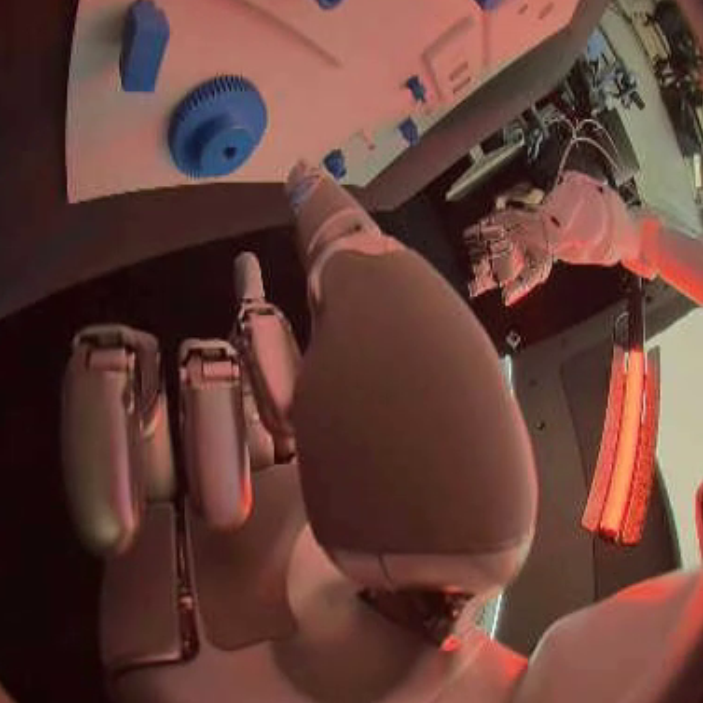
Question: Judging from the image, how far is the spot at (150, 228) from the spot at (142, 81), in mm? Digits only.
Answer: 142

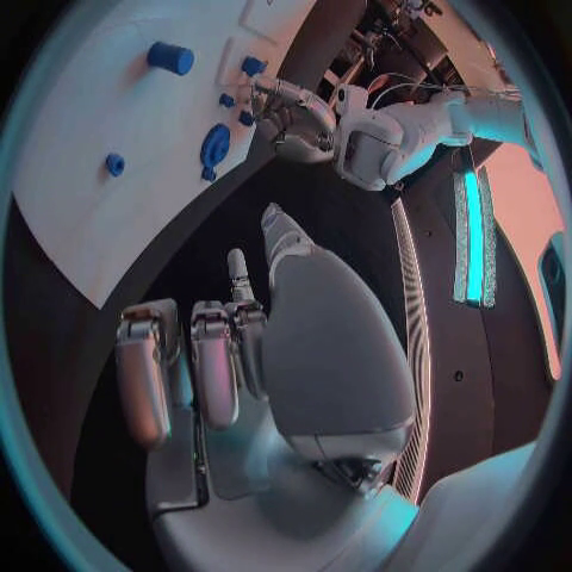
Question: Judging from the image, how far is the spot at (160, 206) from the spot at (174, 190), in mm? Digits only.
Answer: 29

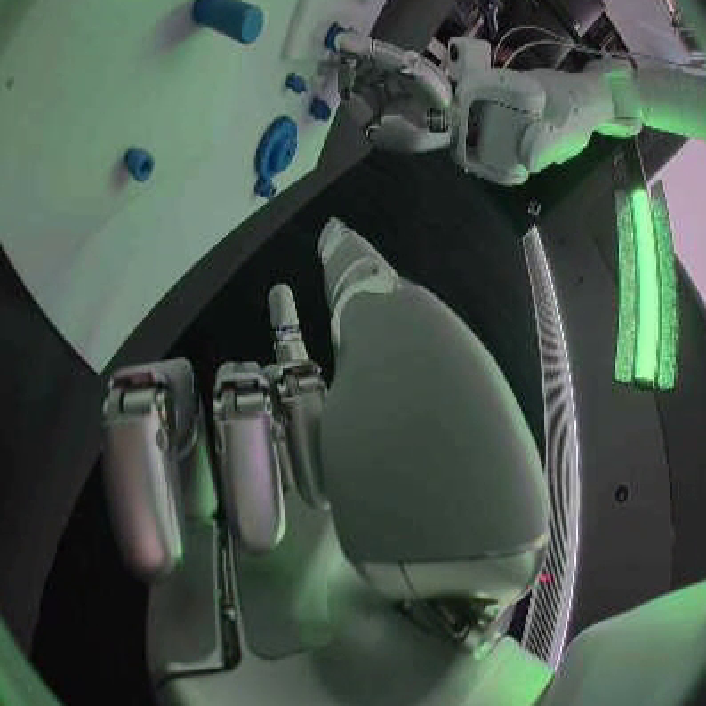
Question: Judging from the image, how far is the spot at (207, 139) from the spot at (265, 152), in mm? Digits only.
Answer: 79

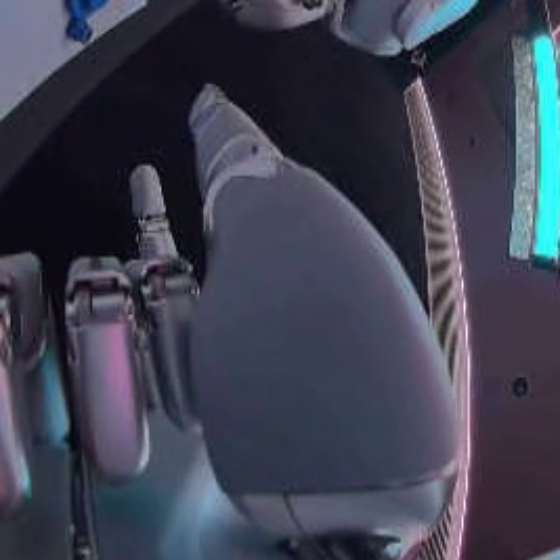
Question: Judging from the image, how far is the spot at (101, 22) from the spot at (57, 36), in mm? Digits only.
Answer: 80

